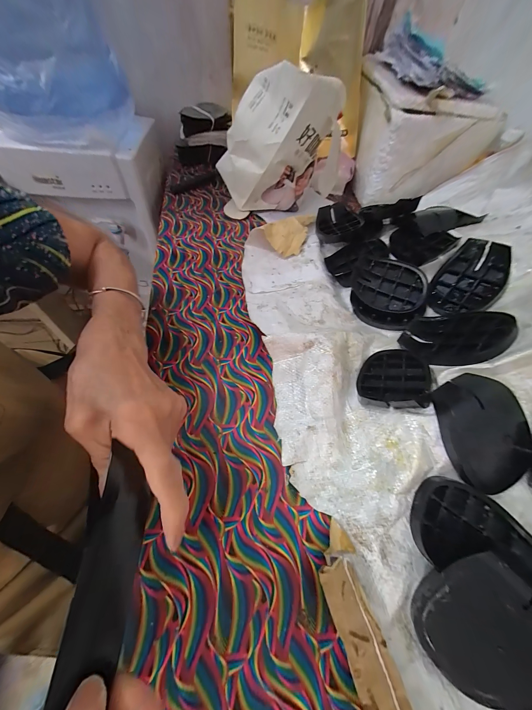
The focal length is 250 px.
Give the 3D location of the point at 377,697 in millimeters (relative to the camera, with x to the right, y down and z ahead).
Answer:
(87, 267, 191)

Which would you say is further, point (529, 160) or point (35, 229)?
point (529, 160)

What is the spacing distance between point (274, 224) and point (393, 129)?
34.9cm

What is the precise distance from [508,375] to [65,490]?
544mm

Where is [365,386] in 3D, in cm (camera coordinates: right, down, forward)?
(13.9, 4.4, 34.2)

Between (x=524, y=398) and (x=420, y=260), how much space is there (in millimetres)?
280

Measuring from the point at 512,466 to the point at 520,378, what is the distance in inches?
3.89

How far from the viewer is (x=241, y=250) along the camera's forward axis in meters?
0.503

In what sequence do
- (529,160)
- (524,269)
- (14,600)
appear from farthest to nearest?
1. (529,160)
2. (524,269)
3. (14,600)

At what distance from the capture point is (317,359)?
0.348 m

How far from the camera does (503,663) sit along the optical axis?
20.0 cm

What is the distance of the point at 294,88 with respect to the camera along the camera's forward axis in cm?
42.7

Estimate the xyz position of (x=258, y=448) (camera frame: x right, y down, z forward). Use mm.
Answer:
(-10, 117, 306)

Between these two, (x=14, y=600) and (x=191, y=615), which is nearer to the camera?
(x=191, y=615)

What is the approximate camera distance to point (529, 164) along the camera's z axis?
1.616 feet

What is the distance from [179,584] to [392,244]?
0.588 meters

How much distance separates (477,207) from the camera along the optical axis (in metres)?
0.574

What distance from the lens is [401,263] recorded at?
41.2 centimetres

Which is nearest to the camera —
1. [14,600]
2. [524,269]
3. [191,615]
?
[191,615]

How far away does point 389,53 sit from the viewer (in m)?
0.623

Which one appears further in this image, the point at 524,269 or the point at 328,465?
the point at 524,269

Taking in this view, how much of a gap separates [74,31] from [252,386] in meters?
0.657

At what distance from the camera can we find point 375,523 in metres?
0.249
